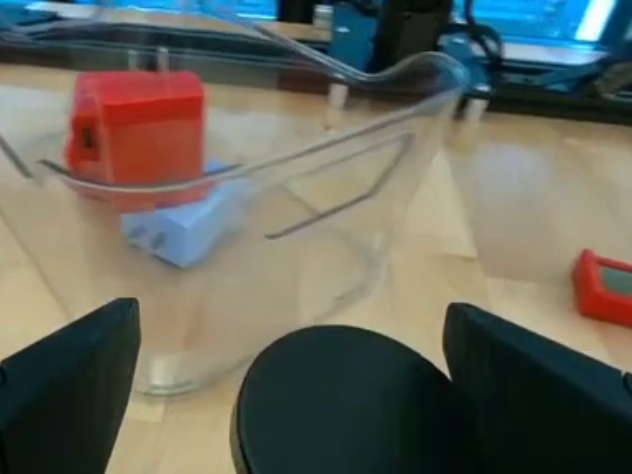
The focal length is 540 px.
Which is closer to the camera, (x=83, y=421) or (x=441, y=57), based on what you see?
(x=83, y=421)

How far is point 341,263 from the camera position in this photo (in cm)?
28.4

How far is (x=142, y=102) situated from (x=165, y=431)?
13.2cm

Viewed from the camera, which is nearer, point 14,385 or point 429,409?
point 14,385

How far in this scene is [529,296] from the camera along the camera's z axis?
28.5cm

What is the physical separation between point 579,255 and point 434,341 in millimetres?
101

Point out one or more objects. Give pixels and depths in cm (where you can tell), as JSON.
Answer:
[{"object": "red cube", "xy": [138, 128], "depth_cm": 22.3}, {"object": "light-blue block", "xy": [177, 228], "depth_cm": 25.2}, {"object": "clear tub", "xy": [200, 175]}, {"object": "black round spool", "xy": [343, 414], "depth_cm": 9.7}]

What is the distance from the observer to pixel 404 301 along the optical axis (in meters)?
0.269

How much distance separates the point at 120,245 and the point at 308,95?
0.751 ft

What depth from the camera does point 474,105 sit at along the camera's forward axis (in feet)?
1.420

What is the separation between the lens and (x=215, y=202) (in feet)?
0.871

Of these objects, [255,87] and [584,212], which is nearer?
[584,212]

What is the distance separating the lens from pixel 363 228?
1.017 ft

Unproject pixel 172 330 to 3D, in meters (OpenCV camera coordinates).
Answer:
(-0.064, 0.041, 0.233)

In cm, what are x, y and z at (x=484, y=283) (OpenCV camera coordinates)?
(8.4, 2.3, 28.8)

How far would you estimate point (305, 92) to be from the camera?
0.445m

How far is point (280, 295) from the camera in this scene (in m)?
0.260

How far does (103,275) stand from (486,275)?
0.638ft
